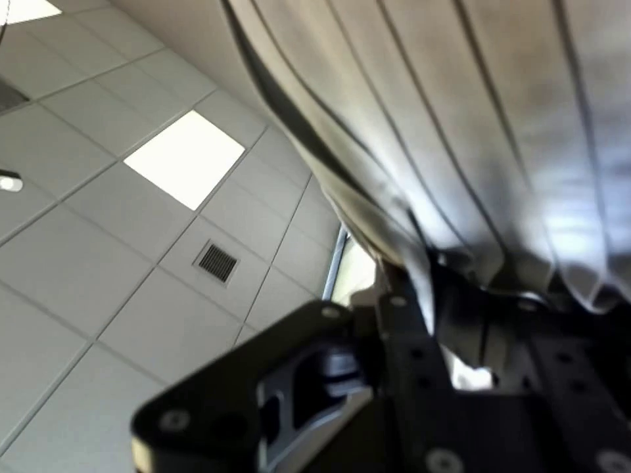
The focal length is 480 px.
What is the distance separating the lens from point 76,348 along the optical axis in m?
1.896

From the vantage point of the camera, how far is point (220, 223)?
280.6 cm

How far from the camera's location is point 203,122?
3249 millimetres

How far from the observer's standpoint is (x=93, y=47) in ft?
9.937

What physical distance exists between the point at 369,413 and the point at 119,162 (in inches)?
108.87

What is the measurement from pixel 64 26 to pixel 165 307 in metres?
1.982

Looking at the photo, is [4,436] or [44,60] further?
[44,60]

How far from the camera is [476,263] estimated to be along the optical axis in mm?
134

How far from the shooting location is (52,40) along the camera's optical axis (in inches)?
112.06

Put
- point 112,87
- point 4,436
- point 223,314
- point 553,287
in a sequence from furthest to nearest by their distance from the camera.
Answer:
1. point 112,87
2. point 223,314
3. point 4,436
4. point 553,287

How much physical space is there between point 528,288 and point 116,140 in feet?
9.371

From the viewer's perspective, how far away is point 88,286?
2084 millimetres

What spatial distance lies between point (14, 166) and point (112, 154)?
498 mm

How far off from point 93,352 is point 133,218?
2.492 ft

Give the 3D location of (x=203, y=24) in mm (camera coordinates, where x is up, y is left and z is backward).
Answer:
(1464, 774, -3327)

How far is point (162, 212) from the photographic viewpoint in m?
2.577

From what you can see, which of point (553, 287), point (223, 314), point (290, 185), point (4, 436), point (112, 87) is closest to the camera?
point (553, 287)

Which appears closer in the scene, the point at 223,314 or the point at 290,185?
the point at 223,314

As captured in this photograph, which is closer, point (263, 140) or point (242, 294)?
point (242, 294)

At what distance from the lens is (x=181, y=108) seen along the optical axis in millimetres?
3198

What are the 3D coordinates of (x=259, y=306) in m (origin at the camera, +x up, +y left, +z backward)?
(-0.378, 0.304, -2.603)

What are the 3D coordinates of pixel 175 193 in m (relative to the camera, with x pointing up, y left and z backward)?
(0.244, 0.789, -2.720)

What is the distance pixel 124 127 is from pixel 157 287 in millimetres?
1056
